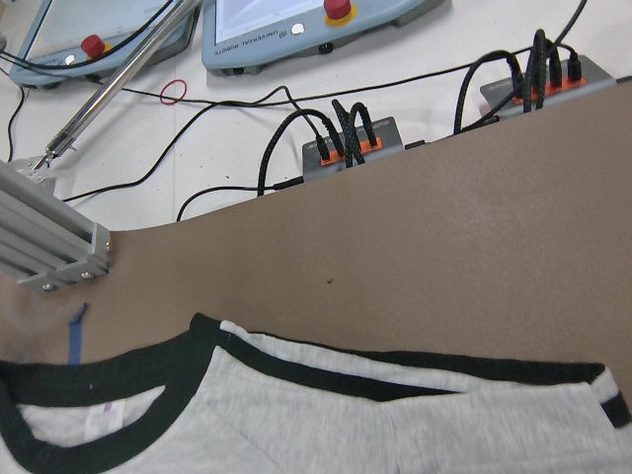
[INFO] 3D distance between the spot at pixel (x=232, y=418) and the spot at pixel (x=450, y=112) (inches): 13
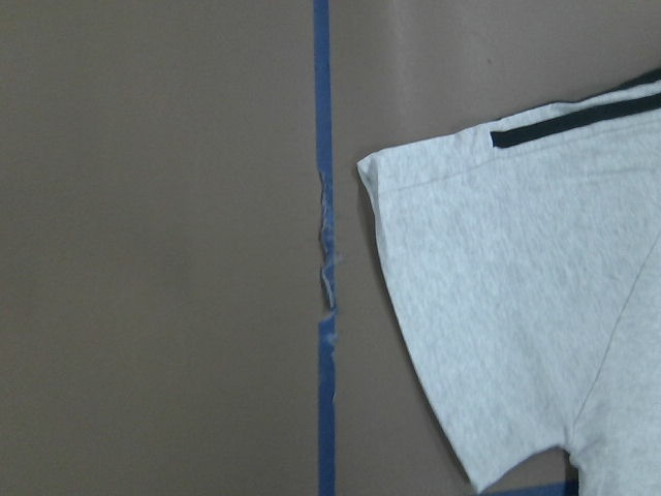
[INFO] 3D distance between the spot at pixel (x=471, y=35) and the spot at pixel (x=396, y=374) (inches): 9
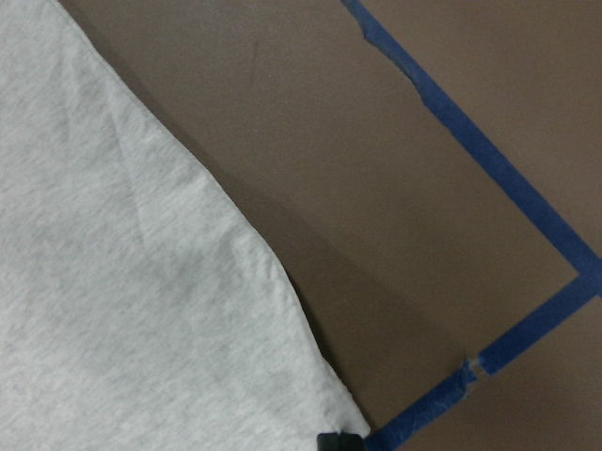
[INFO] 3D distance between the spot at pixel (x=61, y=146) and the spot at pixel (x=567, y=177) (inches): 9
